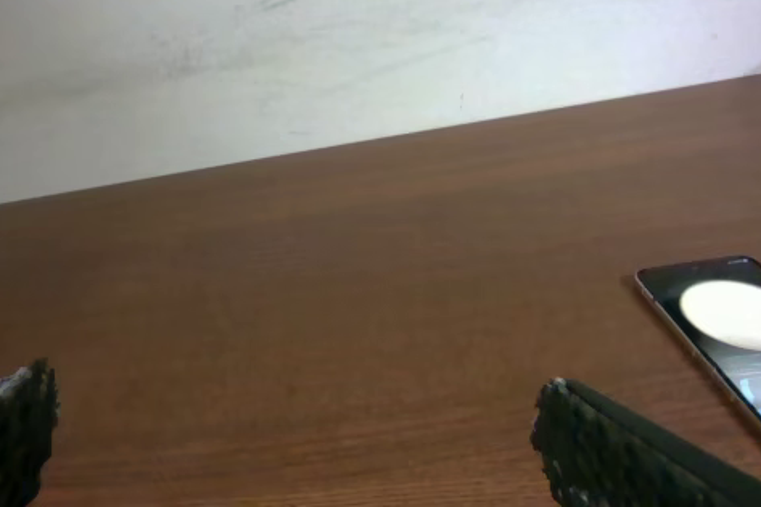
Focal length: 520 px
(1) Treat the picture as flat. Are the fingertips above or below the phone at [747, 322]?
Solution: below
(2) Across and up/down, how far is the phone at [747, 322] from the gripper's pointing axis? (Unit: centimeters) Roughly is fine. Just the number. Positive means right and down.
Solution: (+25, +11)
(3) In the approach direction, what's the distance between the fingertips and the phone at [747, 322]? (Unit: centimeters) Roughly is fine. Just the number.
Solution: 16
